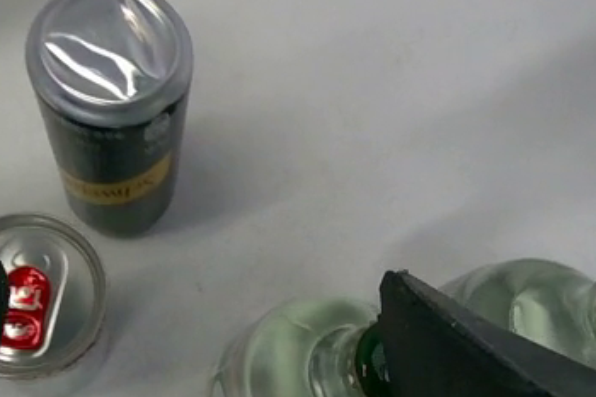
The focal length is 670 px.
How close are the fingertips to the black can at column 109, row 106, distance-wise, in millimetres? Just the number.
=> 87
